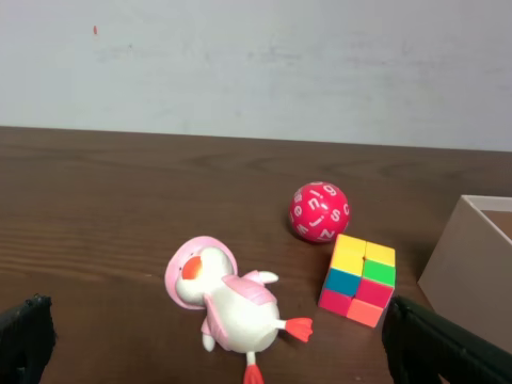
Suppose the gripper picks items starting from the bottom of the frame and working up. Which of the red toy or the colour cube at (358, 284) does it pick second? The red toy.
Swiping the red toy toward the gripper: left or right, from the camera's view? Left.
If this image were a map with north pointing up, which of the colour cube at (358, 284) or the red toy would lie further north? The red toy.
